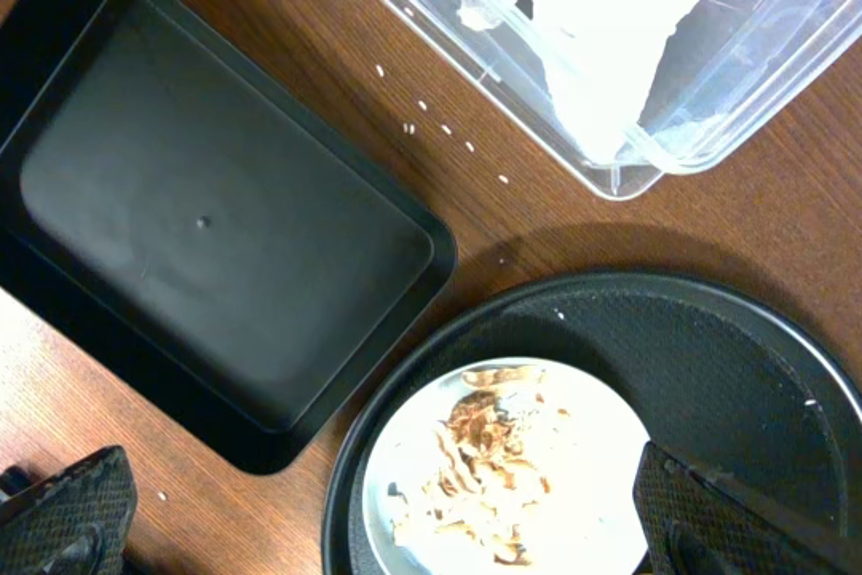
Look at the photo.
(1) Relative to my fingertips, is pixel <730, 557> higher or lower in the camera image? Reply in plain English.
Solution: Pixel <730, 557> is lower in the camera image.
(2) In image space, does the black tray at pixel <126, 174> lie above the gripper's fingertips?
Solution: Yes.
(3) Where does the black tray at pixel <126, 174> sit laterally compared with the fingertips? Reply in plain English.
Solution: Estimate: 16.4 centimetres to the left.
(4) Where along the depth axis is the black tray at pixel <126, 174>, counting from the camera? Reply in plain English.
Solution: It's roughly 32.2 centimetres from the lens.
